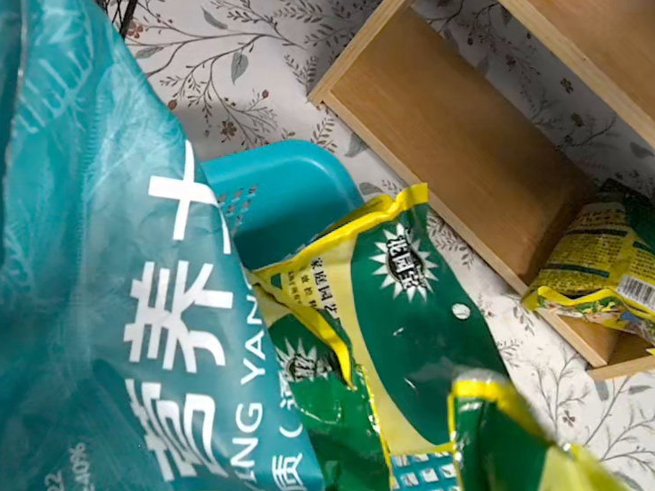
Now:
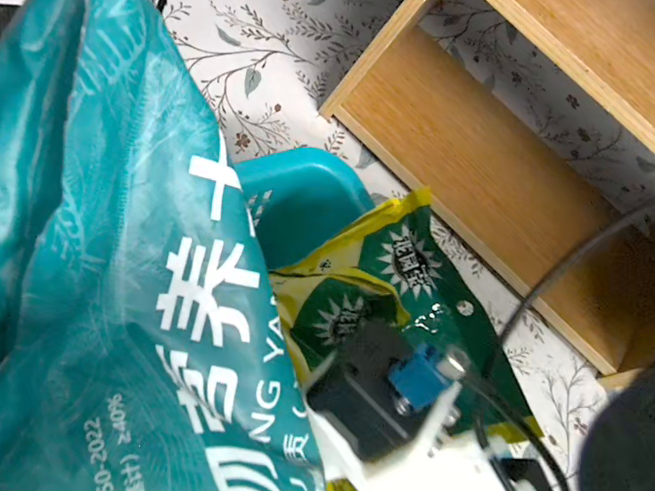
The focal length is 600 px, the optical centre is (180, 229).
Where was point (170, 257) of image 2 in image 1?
[134, 285]
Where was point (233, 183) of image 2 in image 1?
[202, 197]
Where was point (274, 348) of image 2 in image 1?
[253, 369]
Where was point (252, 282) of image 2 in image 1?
[225, 302]
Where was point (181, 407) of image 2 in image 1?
[149, 453]
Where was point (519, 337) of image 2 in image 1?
[509, 328]
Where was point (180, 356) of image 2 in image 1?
[152, 388]
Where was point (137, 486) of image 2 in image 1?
out of view
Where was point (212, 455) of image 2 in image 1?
out of view
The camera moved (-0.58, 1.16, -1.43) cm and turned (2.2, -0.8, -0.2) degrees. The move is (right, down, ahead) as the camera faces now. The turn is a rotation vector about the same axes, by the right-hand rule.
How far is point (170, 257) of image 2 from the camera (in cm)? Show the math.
In image 1: (134, 285)
Lens distortion: small
Corrected for the turn = (134, 285) rotated by (-2.2, 0.8, 0.2) degrees = (142, 308)
Parallax in y = 308 − 257 = 51 px
Pixels from centre = 308 − 229 = 79 px
Depth = (focal length × move down − pixels from centre × move ahead) / parallax = (600 × 1.16 − 79 × (-1.43)) / 51 = (696 − (-112.97)) / 51 = 808.97 / 51 = 15.9 cm
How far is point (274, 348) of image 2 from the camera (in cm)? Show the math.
In image 1: (253, 369)
Lens distortion: small, but non-square pixels can throw off triangulation
Depth ≈ 17.4 cm
